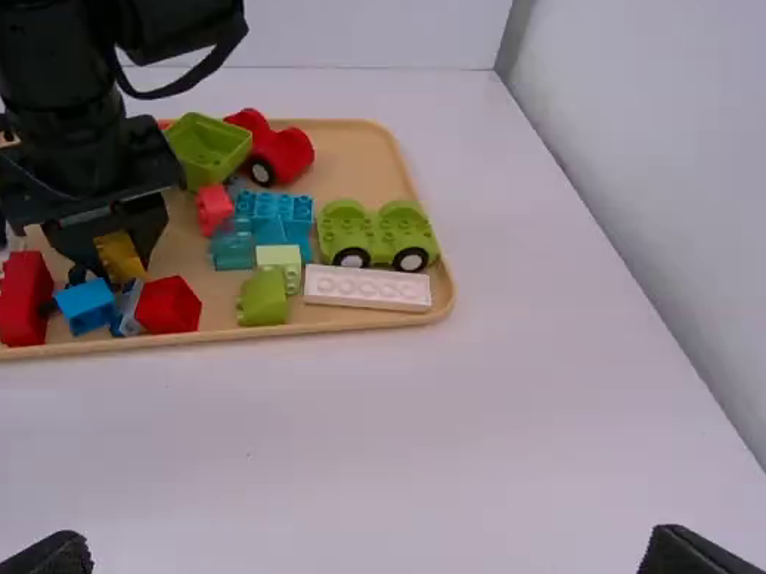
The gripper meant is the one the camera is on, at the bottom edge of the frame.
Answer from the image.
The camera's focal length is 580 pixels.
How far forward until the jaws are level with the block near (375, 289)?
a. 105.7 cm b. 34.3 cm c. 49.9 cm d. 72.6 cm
b
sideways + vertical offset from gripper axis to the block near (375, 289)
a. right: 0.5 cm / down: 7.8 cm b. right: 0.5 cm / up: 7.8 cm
a
